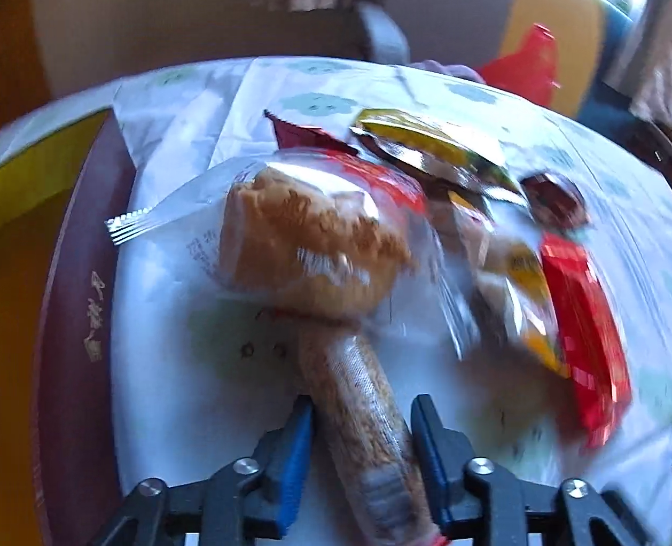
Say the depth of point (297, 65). Approximately 31.5 cm.
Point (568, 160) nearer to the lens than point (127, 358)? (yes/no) No
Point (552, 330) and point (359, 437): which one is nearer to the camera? Point (359, 437), by the look of it.
